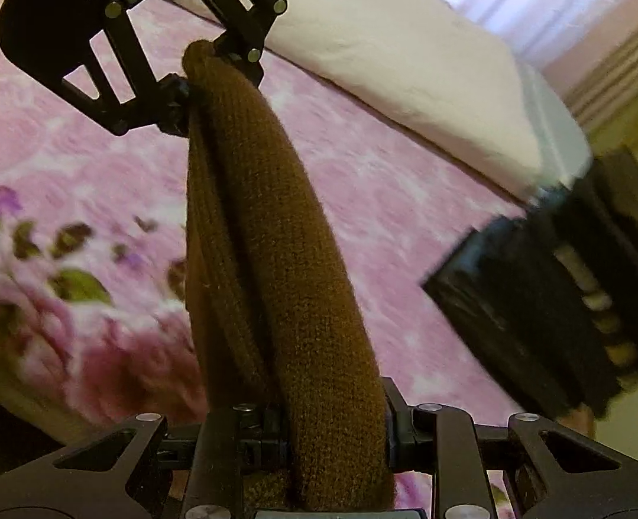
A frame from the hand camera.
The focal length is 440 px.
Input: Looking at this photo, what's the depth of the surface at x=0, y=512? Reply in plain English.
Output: Judging by eye, the surface at x=0, y=512 is 47 mm from the camera.
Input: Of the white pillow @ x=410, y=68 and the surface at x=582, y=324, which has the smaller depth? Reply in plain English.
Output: Looking at the white pillow @ x=410, y=68 and the surface at x=582, y=324, what sits nearer the lens is the surface at x=582, y=324.
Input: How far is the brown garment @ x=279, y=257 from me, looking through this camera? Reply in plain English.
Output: From the lens, the brown garment @ x=279, y=257 is about 115 mm away.
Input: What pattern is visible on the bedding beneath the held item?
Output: The bedding has a floral pattern with pink blossoms and green leaves.
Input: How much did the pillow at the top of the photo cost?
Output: The price of the pillow cannot be determined from the photo.
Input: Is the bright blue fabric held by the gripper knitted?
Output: It is knitted, but brown, not blue.
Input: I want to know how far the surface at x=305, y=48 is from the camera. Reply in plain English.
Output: Along the camera's viewing axis, the surface at x=305, y=48 is 886 mm out.
